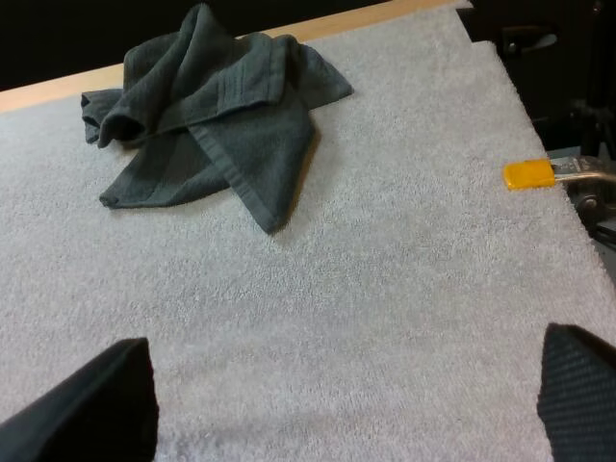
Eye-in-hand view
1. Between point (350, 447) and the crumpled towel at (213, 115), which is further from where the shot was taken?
the crumpled towel at (213, 115)
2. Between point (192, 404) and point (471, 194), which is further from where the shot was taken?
point (471, 194)
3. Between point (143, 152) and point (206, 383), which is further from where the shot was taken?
point (143, 152)
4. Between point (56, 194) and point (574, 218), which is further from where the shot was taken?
point (56, 194)
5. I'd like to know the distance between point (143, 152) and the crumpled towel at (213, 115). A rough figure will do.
roughly 8 cm
